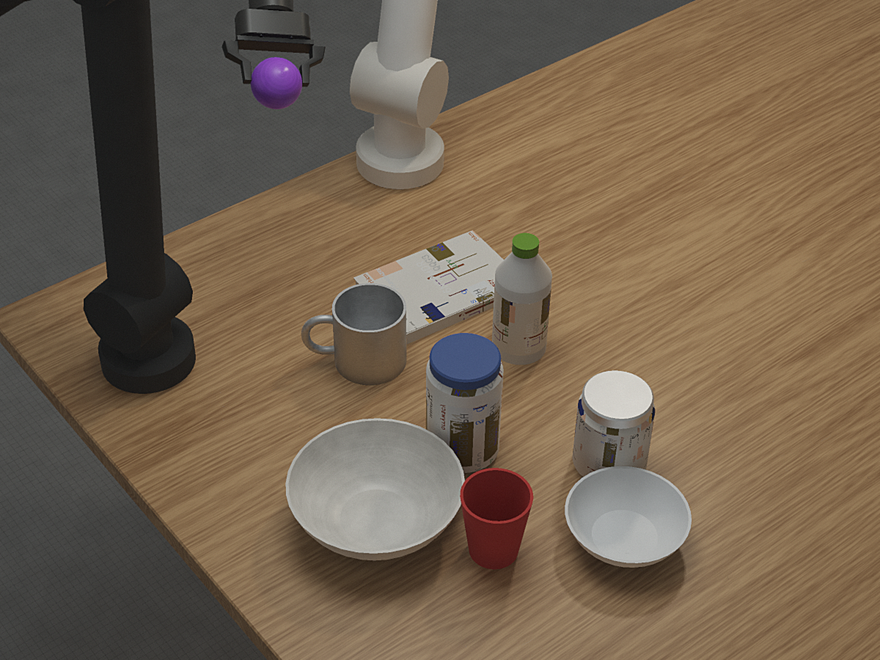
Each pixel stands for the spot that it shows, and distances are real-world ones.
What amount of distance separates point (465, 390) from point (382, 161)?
0.539m

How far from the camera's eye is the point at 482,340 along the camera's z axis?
5.054ft

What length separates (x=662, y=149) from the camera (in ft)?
6.698

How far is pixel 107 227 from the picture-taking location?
5.055 feet

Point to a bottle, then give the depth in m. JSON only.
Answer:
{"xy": [521, 303], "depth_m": 1.654}

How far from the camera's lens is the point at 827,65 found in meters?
2.205

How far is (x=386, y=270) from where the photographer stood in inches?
71.49

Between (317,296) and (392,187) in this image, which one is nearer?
(317,296)

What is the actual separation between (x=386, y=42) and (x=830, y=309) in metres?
0.646

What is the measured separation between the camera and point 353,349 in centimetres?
165.8

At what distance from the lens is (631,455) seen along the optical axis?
154.3cm

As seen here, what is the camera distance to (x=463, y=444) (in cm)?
155.4

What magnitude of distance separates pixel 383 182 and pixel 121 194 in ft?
1.727

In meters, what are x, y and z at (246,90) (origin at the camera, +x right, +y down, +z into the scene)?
(-0.435, -0.539, 3.308)

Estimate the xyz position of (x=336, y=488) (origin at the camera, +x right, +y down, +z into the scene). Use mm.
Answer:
(-110, 169, 1561)

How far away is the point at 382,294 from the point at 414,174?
11.77 inches

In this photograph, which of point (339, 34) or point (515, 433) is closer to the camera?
point (515, 433)

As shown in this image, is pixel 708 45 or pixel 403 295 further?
pixel 708 45
